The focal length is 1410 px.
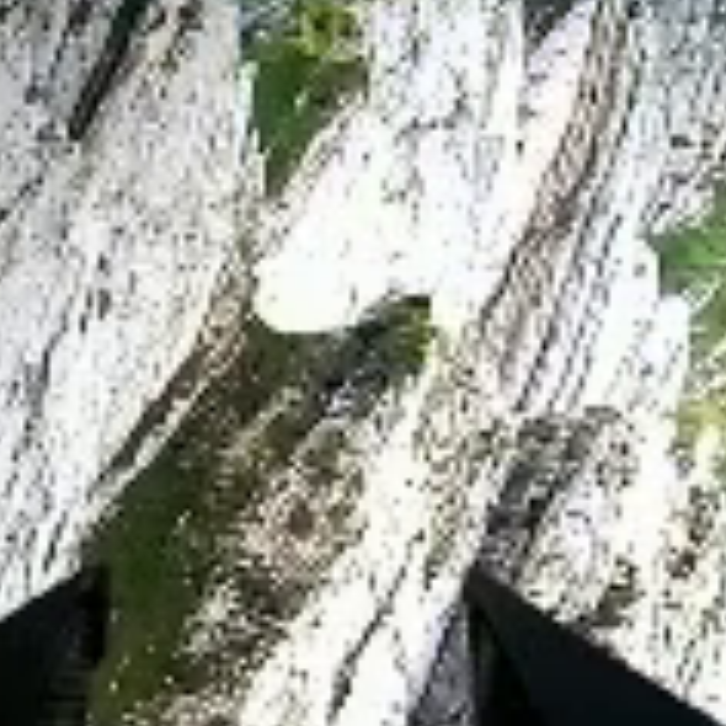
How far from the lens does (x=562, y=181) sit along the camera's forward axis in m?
0.59

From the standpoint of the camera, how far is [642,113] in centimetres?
58.9

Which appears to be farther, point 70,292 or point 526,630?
point 70,292

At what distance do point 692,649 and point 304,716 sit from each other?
149 millimetres

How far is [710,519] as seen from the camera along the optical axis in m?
0.54

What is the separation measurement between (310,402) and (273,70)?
156 mm

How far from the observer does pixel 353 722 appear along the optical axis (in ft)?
1.78

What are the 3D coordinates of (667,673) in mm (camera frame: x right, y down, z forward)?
(112, 115, 524)

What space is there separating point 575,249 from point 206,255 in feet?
0.52

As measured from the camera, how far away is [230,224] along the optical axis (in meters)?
0.62

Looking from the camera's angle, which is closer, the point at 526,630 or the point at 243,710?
the point at 526,630

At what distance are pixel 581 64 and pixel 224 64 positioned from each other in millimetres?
158

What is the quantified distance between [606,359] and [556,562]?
0.270 feet

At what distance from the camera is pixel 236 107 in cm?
63.3

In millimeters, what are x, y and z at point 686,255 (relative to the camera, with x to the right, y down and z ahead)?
(126, -42, 568)

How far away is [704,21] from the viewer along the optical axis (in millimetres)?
596

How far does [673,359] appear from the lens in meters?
0.56

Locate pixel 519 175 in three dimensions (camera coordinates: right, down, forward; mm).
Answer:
(64, -77, 593)

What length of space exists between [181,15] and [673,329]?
0.27m

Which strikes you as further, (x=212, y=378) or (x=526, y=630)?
(x=212, y=378)

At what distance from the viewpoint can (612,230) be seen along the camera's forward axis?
22.72 inches
